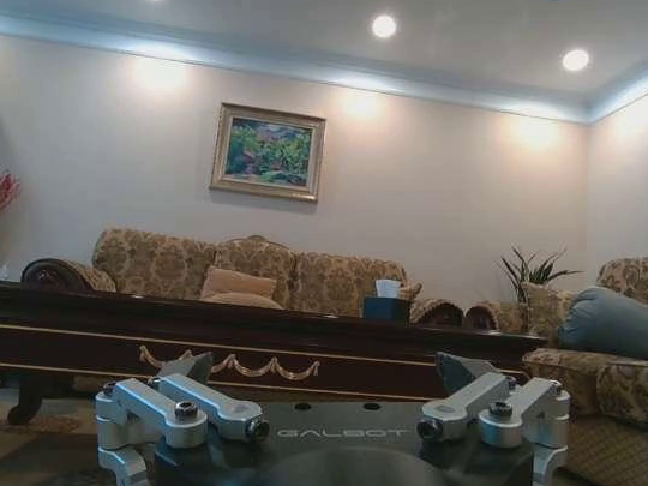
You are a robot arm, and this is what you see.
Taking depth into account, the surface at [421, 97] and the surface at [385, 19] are 2.5 feet apart.
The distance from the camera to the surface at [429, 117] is 12.5 feet.
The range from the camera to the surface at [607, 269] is 8.2 feet.
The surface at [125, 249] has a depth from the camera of 9.7 feet.
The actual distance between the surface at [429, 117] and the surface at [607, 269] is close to 6.1 feet.
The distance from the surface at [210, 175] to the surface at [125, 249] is 2.8 feet.
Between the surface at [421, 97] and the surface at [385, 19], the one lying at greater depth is the surface at [421, 97].
